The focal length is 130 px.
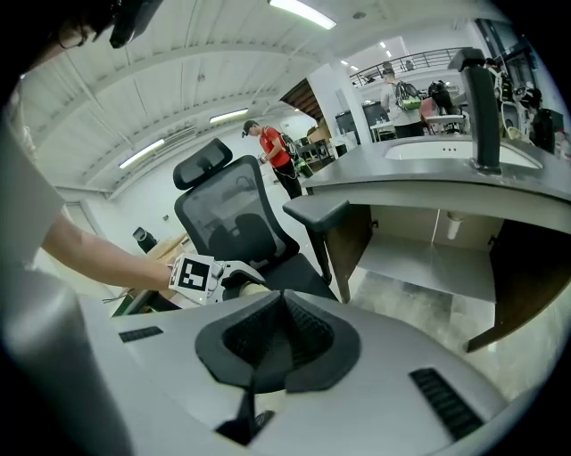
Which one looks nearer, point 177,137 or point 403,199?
point 403,199

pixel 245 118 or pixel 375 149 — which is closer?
pixel 375 149

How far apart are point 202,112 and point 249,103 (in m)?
1.415

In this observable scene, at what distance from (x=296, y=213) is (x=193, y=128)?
14.760ft

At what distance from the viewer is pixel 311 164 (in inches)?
156.44

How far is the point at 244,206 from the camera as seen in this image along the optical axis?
2.089 ft

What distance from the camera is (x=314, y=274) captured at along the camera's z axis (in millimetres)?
500

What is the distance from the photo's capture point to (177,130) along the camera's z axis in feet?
8.358

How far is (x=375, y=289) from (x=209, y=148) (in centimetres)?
126.8

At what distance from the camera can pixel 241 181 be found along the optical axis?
637mm

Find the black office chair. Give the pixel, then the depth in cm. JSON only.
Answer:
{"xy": [234, 222], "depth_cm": 63.7}

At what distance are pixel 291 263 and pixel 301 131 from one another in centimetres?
610.2

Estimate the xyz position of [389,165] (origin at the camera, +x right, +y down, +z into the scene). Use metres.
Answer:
(0.216, -0.126, 0.228)

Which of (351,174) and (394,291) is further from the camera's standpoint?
(394,291)

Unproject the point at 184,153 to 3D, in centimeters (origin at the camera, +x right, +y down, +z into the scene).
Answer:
(-312.7, -221.5, 328.3)

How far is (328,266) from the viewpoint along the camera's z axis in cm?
46.8

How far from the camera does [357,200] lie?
0.283m

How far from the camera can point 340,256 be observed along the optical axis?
20.93 inches
